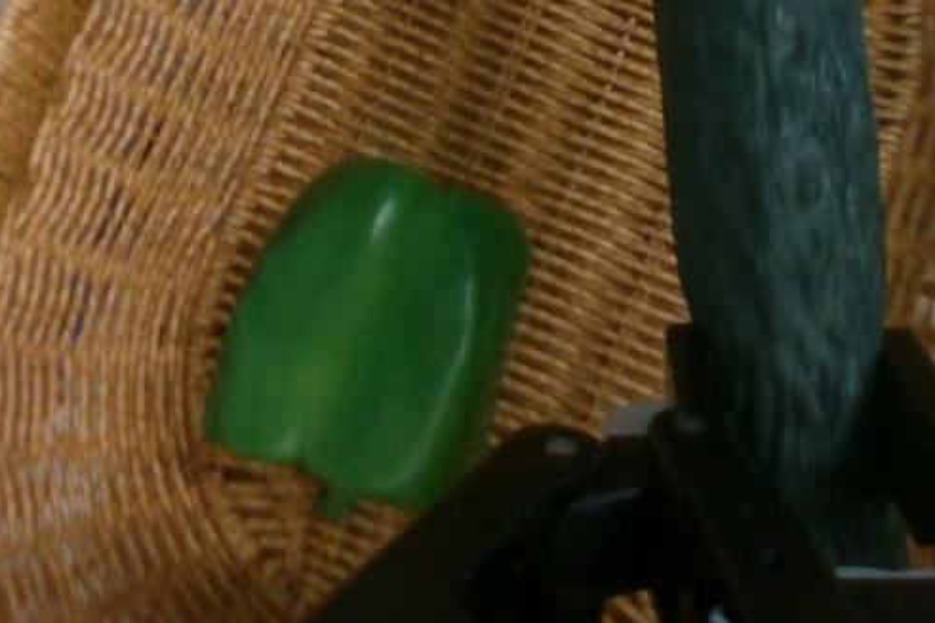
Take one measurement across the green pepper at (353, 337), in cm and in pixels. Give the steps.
True size ≈ 6.6 cm
Opposite edges: (237, 304), (499, 379)
Apparent size = √((499 - 237)² + (379 - 304)²) = 273 px
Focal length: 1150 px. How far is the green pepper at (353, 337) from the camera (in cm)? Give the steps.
Distance = focal length × true size / apparent size = 1150 × 6.6 / 273 = 27.8 cm
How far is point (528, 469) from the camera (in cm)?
12.7
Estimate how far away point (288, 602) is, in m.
0.312
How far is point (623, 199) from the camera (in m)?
0.328
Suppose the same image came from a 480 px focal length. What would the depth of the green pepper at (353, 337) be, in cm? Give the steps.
Distance = focal length × true size / apparent size = 480 × 6.6 / 273 = 11.6 cm
